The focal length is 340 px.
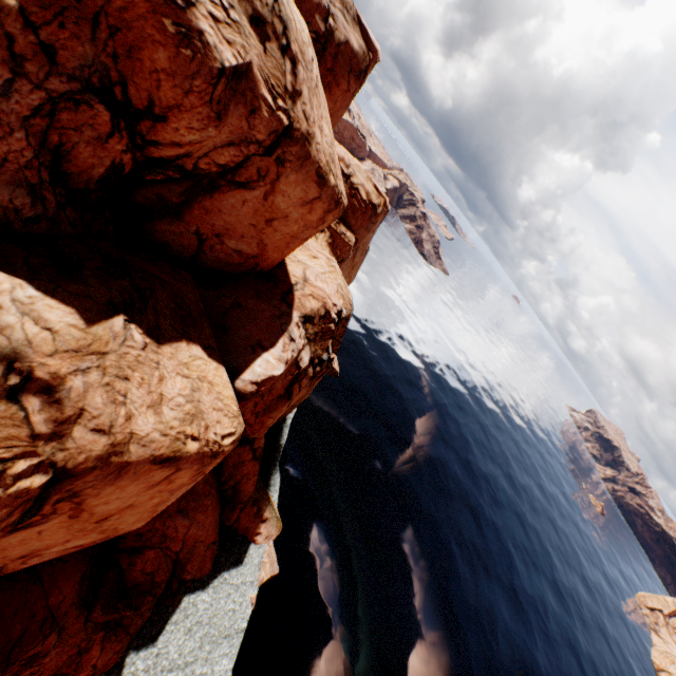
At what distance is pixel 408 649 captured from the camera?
110ft

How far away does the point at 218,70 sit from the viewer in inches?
445

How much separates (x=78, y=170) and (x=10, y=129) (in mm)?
2423

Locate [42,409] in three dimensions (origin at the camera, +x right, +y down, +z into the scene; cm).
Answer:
(-821, 198, 940)

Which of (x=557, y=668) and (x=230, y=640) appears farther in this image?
(x=557, y=668)

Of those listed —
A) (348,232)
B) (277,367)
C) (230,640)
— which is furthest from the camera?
(348,232)

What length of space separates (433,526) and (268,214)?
4653 cm

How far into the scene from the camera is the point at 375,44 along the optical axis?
77.2ft

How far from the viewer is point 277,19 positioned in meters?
13.8

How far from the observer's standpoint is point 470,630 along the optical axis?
41188 mm

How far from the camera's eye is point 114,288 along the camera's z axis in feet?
38.6

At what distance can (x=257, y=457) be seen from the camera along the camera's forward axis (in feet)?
85.4

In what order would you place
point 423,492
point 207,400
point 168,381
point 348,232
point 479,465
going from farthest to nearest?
point 479,465 → point 423,492 → point 348,232 → point 207,400 → point 168,381

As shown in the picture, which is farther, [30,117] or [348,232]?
[348,232]

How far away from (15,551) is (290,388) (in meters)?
15.1

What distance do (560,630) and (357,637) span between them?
163ft

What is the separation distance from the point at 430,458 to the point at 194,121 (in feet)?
183

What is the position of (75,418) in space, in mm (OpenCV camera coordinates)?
(-7869, 2422, 10133)

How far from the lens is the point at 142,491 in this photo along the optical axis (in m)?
13.7

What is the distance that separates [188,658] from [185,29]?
31047 millimetres

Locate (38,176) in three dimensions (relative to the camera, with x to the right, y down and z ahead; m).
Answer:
(-9.22, -4.96, 10.41)

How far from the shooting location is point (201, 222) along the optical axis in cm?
1773
